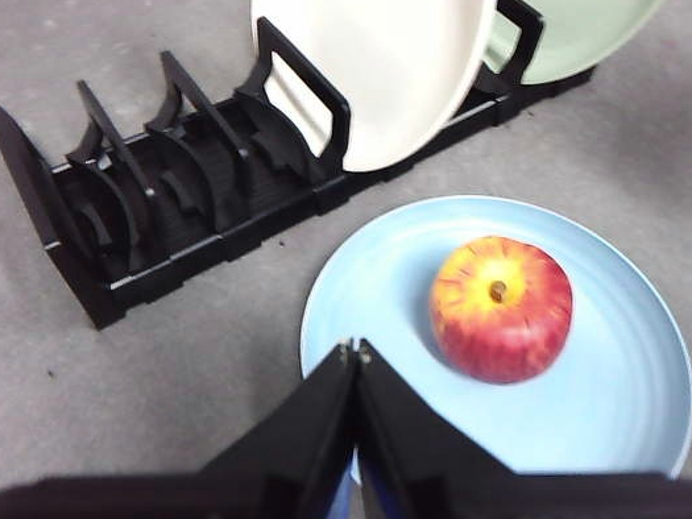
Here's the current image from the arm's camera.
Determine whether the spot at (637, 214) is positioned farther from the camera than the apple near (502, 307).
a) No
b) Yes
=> b) Yes
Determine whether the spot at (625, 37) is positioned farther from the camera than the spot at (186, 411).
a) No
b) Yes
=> b) Yes
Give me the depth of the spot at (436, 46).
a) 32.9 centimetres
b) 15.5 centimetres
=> a) 32.9 centimetres
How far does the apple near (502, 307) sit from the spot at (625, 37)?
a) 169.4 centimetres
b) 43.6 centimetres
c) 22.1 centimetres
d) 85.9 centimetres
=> c) 22.1 centimetres
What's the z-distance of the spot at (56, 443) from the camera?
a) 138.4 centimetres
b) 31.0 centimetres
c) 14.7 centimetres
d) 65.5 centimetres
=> b) 31.0 centimetres
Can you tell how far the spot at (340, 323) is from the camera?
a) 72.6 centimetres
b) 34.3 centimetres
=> b) 34.3 centimetres
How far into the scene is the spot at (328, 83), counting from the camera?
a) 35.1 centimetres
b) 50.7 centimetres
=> a) 35.1 centimetres
